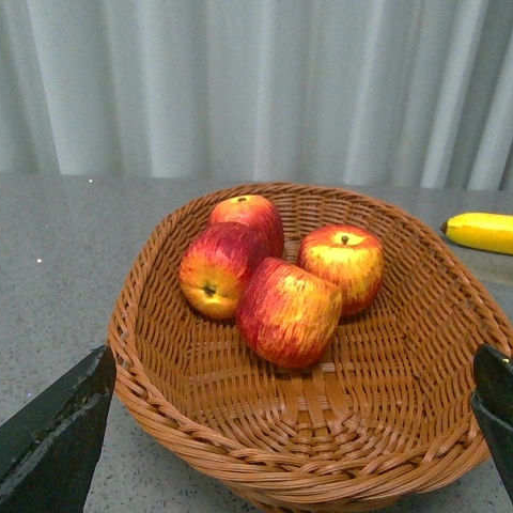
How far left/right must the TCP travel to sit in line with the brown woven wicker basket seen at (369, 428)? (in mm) right: 62
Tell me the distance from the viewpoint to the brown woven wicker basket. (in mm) 249
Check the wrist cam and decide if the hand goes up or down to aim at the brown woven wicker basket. down
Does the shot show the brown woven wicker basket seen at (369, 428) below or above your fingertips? below
